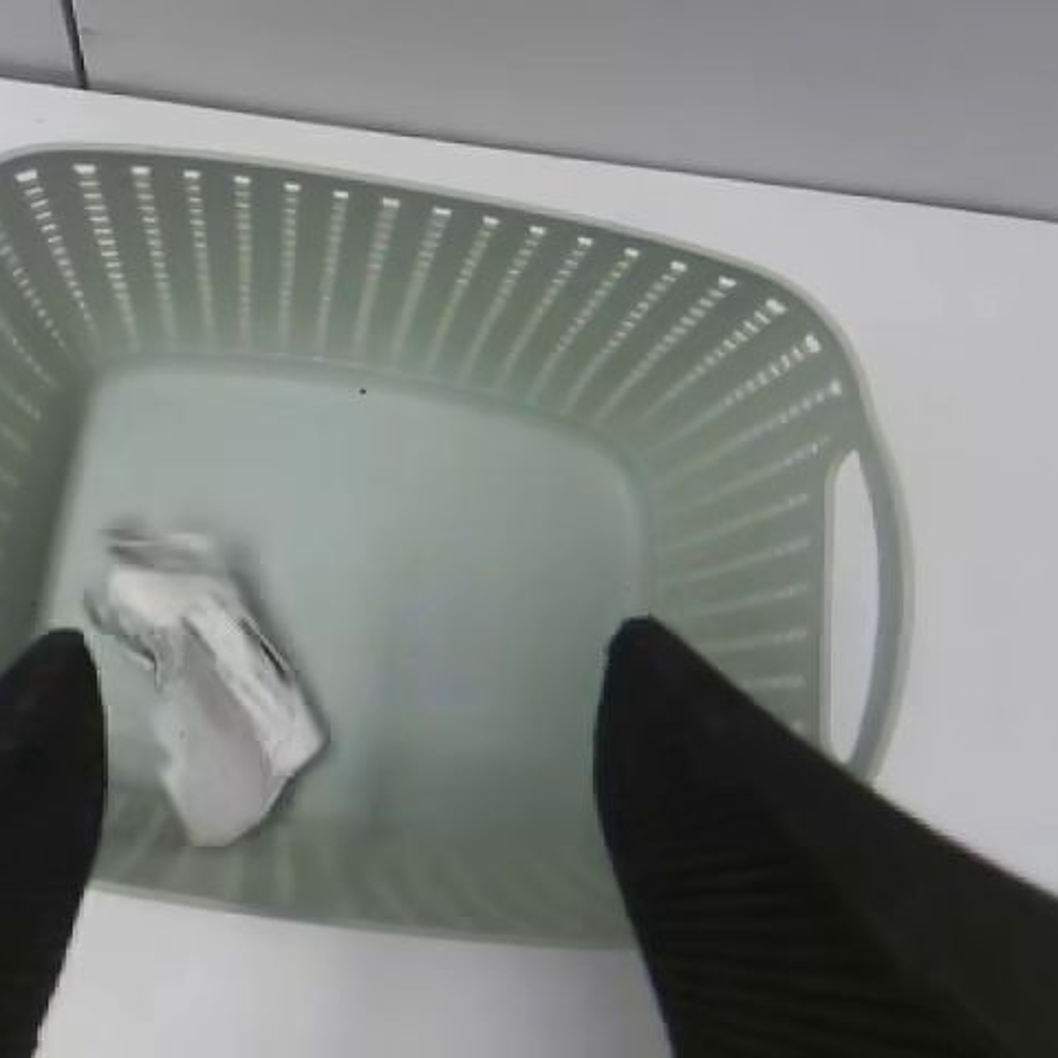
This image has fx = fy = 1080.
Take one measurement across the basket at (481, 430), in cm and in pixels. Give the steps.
Physical span ≈ 14.7 cm
Edges: (298, 918), (411, 188)
Span in pixels = √((411 - 298)² + (918 - 188)²) = 739 px
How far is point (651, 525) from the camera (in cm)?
29.7
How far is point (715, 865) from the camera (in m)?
0.091
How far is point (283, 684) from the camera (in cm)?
27.5
